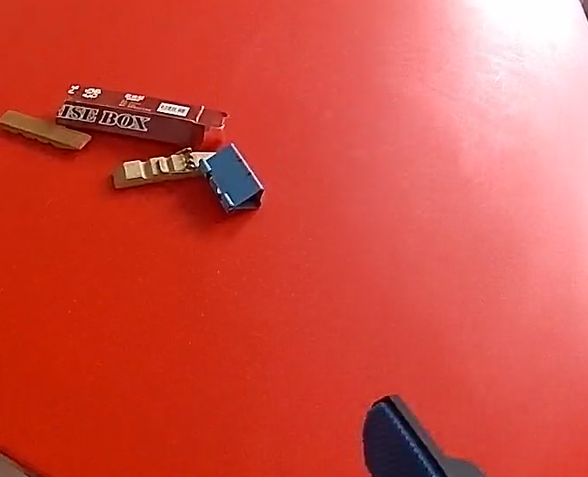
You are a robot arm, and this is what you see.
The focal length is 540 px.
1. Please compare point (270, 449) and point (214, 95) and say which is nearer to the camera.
Point (270, 449)
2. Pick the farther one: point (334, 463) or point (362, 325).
Point (362, 325)
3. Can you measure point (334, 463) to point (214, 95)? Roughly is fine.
212 millimetres
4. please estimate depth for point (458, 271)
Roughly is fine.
261 millimetres
